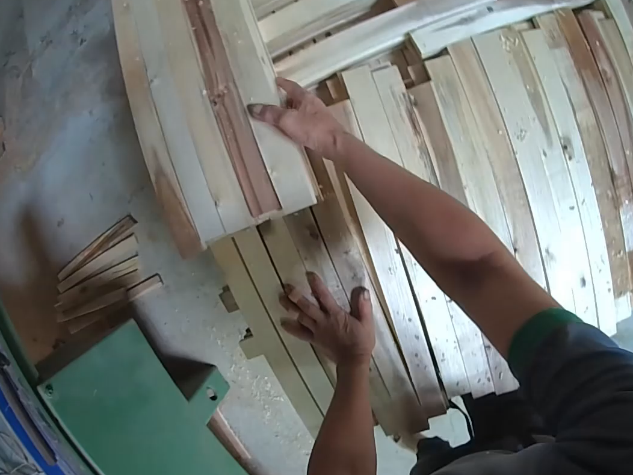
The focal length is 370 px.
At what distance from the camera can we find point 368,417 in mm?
490

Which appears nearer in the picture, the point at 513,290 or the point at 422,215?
the point at 513,290

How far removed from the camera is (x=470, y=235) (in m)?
0.344

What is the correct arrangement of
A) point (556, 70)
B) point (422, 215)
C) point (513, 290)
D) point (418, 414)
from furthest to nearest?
point (418, 414) > point (556, 70) > point (422, 215) > point (513, 290)

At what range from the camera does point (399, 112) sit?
1.803ft

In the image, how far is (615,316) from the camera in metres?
0.550

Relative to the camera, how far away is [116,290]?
147.1cm

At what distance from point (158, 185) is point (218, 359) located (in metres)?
1.084

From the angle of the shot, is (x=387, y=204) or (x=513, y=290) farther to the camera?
(x=387, y=204)

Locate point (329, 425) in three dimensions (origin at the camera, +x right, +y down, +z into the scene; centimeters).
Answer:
(1.1, 26.2, 46.9)

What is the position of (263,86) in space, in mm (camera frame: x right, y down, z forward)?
(-81, -213, 490)

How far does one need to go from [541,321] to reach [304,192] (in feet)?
1.156

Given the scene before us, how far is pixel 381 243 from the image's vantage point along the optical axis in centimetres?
59.3

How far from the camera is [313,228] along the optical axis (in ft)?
2.000

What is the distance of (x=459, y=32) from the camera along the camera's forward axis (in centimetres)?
50.6

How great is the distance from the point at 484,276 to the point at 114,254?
1538 mm

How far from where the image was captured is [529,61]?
494mm

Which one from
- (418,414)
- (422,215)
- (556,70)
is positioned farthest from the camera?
(418,414)

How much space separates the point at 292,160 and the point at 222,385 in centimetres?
119.9

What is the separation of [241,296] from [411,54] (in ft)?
1.725

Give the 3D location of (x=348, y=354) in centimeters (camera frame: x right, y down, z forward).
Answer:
(5.0, 19.4, 58.8)

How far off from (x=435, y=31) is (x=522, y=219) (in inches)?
13.63
